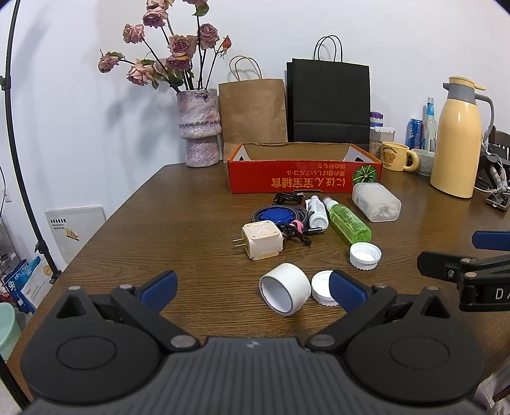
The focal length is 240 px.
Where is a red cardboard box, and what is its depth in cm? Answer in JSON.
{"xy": [328, 167], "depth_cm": 45.7}
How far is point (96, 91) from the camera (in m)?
0.67
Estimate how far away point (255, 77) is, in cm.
69.7
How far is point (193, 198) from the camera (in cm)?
48.9
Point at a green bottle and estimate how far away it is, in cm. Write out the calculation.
Pixel: (344, 219)
Opposite edges: (337, 228), (353, 213)
Size in the image = sqrt((353 - 337)**2 + (228 - 213)**2) = 22 px
Physical size ~ 3.2 cm
Distance = focal length * physical size / size in the image = 240 * 3.2 / 22 = 34.9 cm
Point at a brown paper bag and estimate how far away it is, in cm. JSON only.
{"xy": [252, 107], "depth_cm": 68.5}
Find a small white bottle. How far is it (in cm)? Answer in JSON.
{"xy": [316, 208], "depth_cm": 35.5}
